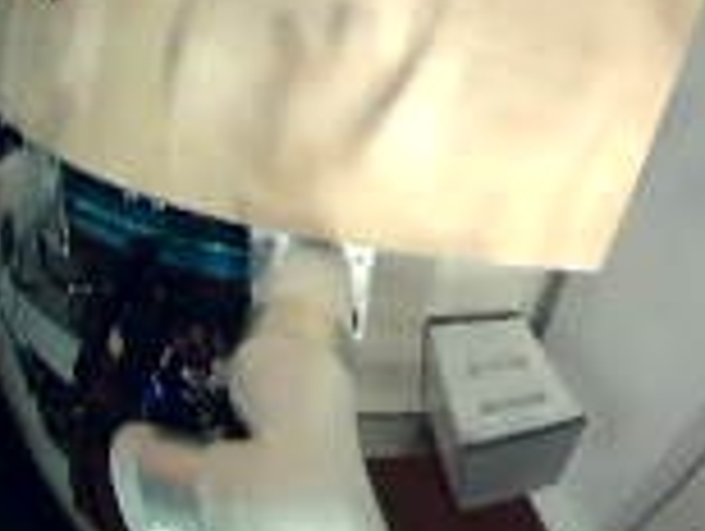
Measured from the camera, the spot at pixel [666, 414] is 25.5 in away.
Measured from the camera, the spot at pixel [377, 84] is 11.3 in away.
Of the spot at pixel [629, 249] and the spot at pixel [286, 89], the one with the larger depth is the spot at pixel [629, 249].
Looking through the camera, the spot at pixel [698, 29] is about 16.8 in away.
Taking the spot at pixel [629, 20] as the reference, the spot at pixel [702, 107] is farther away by 10.1 in.
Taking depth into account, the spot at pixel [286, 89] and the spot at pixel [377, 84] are 3.2 in apart.
